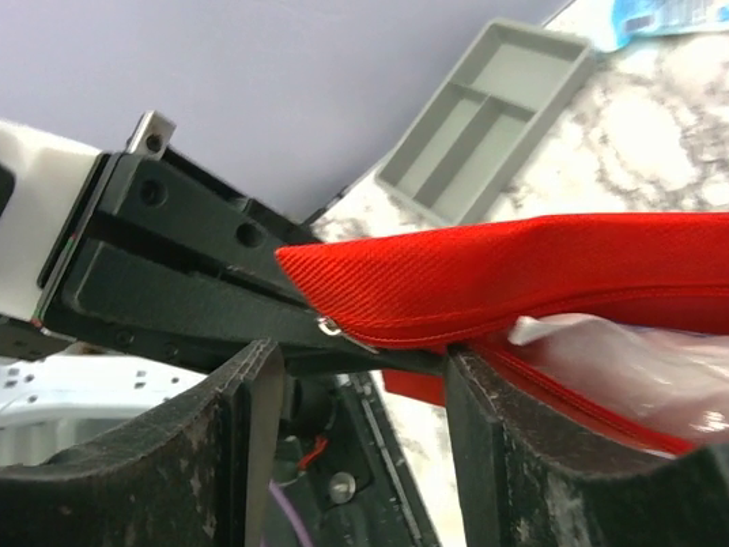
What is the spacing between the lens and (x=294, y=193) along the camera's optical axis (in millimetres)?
730

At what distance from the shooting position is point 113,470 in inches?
2.40

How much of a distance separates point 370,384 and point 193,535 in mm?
494

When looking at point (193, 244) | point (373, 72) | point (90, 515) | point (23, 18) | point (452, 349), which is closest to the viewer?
point (90, 515)

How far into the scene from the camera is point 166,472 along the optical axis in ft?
0.234

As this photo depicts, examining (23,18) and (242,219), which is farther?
(23,18)

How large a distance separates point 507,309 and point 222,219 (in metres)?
0.095

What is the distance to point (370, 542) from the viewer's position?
498mm

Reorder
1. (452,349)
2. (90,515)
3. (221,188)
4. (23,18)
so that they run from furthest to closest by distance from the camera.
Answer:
(23,18)
(221,188)
(452,349)
(90,515)

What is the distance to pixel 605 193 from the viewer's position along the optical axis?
489 mm

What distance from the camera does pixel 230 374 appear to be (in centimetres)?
11.3

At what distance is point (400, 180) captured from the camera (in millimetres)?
642

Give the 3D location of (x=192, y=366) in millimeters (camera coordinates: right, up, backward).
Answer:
(-66, -36, -205)

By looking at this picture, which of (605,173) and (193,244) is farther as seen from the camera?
(605,173)

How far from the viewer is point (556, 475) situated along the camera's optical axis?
5.4 centimetres

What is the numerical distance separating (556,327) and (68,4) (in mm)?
527

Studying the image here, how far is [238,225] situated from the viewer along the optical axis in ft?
0.582

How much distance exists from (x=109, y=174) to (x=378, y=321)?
9.7cm

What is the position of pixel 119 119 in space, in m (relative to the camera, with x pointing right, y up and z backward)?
(-0.261, 0.164, -0.574)

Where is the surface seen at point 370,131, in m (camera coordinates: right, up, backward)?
(0.008, 0.184, -0.693)

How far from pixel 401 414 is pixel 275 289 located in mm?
382

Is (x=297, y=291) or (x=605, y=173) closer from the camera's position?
(x=297, y=291)

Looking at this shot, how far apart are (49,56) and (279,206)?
1.024 feet
